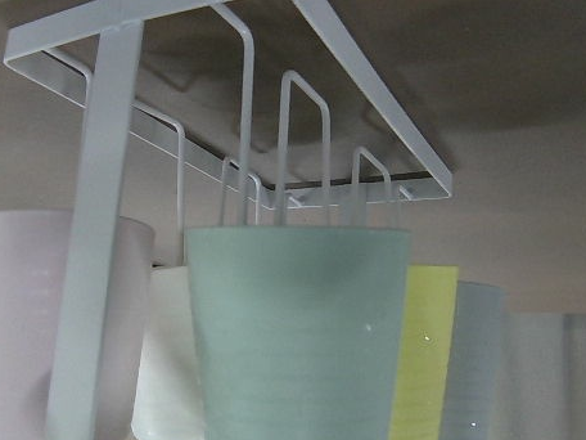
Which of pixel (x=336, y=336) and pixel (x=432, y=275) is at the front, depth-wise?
pixel (x=336, y=336)

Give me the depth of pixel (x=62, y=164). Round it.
40cm

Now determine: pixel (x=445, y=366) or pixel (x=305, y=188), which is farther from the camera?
pixel (x=305, y=188)

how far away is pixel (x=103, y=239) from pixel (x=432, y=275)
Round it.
12cm

